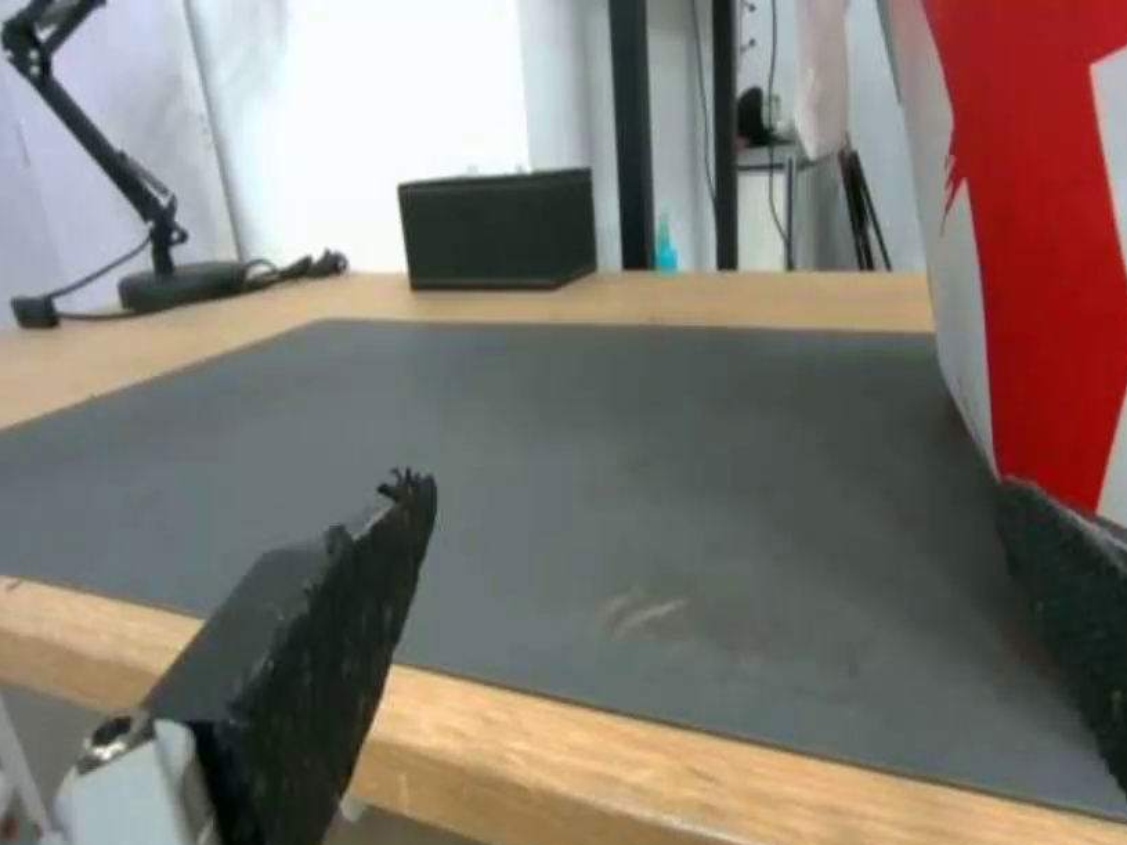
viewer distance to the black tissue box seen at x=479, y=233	30.7 inches
